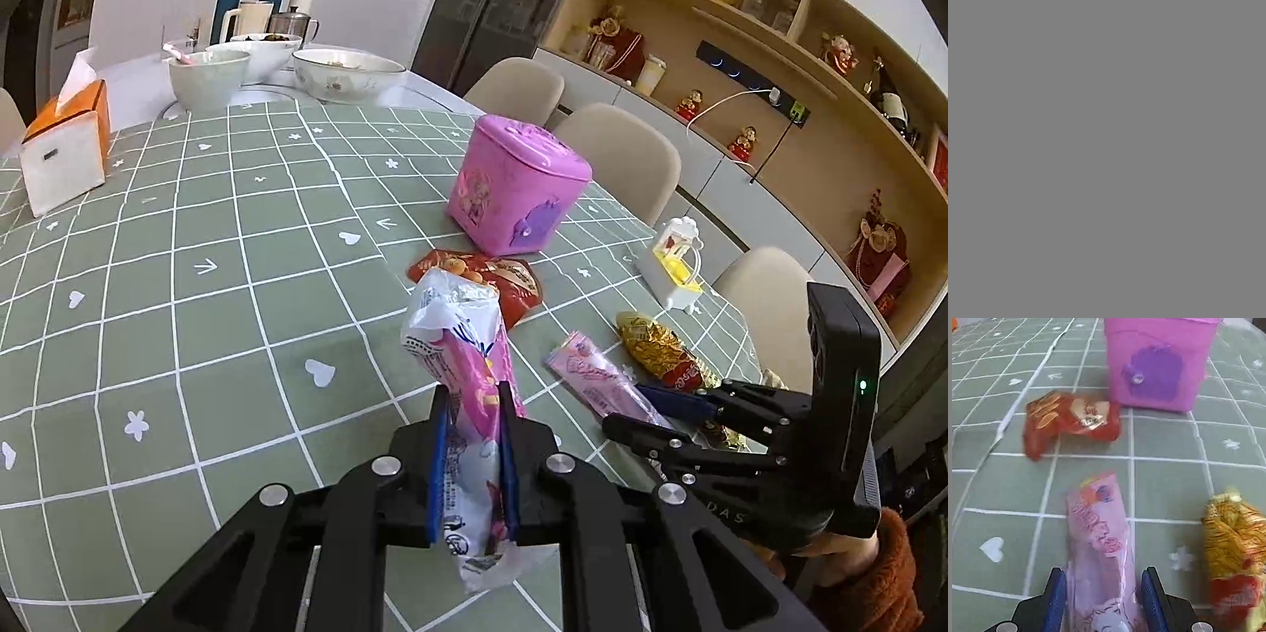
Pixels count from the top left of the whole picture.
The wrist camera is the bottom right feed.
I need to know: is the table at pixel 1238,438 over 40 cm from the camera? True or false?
false
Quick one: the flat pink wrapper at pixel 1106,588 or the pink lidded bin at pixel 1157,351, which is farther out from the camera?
pink lidded bin
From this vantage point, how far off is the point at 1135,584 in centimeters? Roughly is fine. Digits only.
12
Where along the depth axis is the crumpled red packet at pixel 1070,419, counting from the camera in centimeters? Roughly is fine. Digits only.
17
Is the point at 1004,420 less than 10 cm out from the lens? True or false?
false
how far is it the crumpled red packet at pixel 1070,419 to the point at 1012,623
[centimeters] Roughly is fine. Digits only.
13
